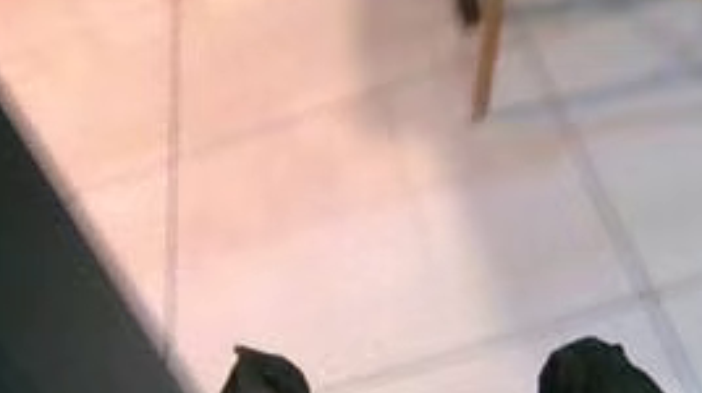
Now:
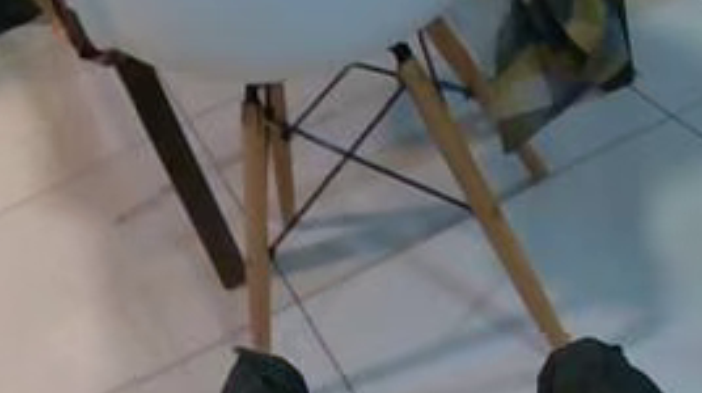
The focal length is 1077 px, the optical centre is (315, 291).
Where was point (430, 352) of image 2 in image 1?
[635, 86]
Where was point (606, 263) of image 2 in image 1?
out of view
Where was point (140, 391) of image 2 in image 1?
[378, 98]
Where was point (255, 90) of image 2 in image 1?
out of view
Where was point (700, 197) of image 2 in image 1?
out of view
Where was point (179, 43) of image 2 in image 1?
out of view
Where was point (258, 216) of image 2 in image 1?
out of view
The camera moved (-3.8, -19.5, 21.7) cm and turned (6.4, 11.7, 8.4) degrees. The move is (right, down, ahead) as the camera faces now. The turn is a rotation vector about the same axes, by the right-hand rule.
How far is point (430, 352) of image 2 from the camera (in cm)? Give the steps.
In image 1: (635, 86)
Lens distortion: small
Corrected for the turn = (635, 86) rotated by (-6.4, -11.7, -8.4) degrees = (381, 187)
Parallax in y = 187 - 352 = -165 px
Pixels from centre = 187 - 291 = -104 px
Depth = (focal length × move down - pixels from centre × move ahead) / parallax = (1077 × (-19.5) - (-104) × 21.7) / (-165) = (-21001.5 - (-2256.8)) / (-165) = -18744.7 / (-165) = 113.6 cm
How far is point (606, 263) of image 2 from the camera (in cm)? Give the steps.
In image 1: out of view, so can't triangulate
Estimated depth ≈ 115.4 cm
